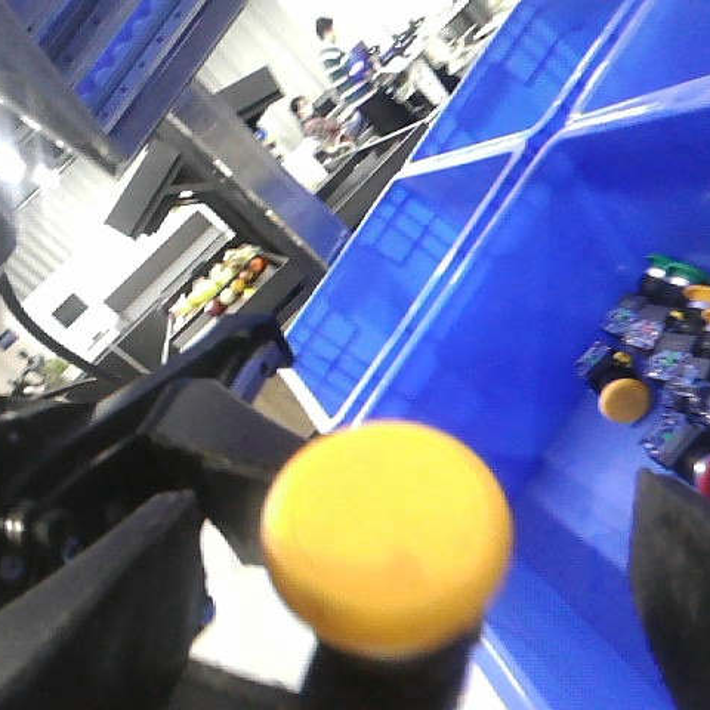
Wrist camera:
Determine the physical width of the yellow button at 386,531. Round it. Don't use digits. Four centimetres.
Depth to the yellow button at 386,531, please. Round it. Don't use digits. Ten centimetres.
